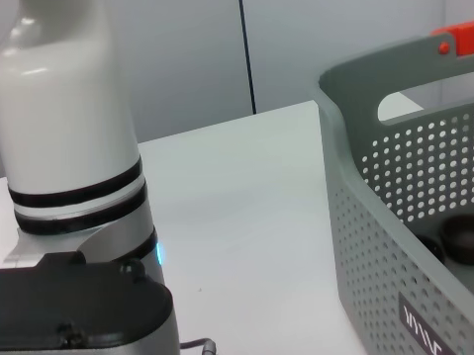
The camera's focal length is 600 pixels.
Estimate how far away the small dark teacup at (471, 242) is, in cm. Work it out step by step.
Actual size ~ 4.4 cm
Edges: (471, 214), (471, 265)
Size in pixels = 265 - 214 = 51 px
Depth = focal length * actual size / size in pixels = 600 * 4.4 / 51 = 51.8 cm
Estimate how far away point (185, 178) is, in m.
0.683
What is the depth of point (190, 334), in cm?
47.8
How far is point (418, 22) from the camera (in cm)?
88.0
